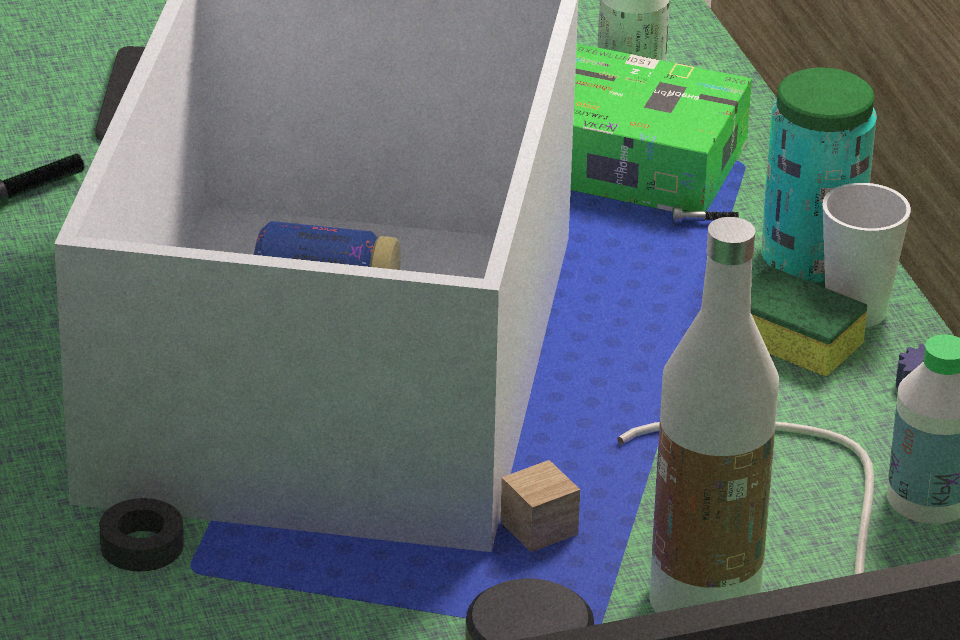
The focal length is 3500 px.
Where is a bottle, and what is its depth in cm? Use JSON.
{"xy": [928, 437], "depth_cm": 242.3}
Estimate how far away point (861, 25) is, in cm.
324.2
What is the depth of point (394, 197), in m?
2.742
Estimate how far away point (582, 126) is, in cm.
277.3
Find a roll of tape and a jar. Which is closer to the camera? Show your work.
Roll of tape: at (141, 548), depth: about 239.3 cm
Jar: at (813, 162), depth: about 264.0 cm
Comparison: 239.3 < 264.0
Answer: roll of tape
